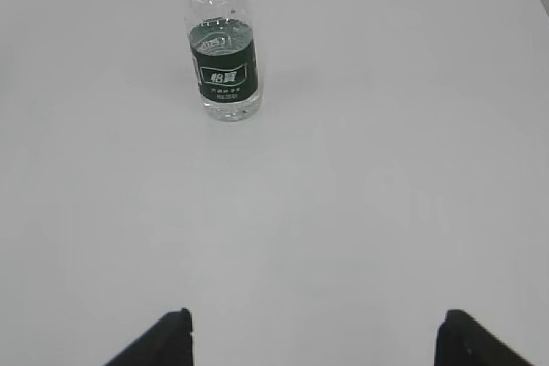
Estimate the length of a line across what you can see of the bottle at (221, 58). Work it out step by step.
Physical size ≈ 6.0 cm
Endpoints: (193, 63), (256, 54)
Size in pixels = sqrt((256 - 193)^2 + (63 - 54)^2) = 64 px
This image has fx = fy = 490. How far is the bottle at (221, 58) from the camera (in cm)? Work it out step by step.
Distance = focal length * physical size / size in pixels = 490 * 6.0 / 64 = 45.9 cm
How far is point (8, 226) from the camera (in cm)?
42.5
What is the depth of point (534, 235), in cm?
42.8
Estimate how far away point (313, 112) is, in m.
0.526
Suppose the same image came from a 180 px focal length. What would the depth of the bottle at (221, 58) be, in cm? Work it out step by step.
Distance = focal length * physical size / size in pixels = 180 * 6.0 / 64 = 16.9 cm
